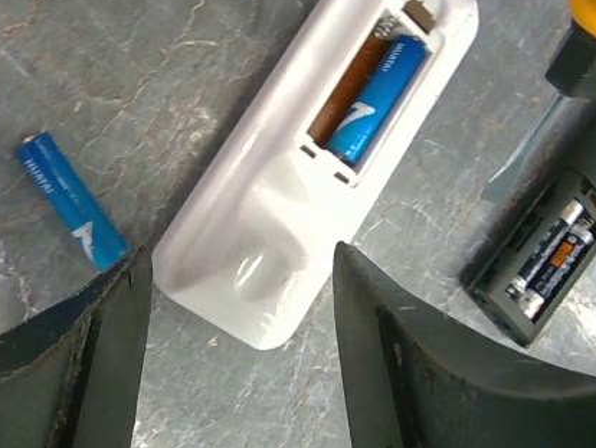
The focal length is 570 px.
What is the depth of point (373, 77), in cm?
16.9
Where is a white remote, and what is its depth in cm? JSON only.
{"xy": [275, 231], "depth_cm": 16.8}
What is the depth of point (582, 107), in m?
0.224
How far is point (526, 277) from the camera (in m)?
0.207
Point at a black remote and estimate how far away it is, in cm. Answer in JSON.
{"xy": [565, 252], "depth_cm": 21.3}
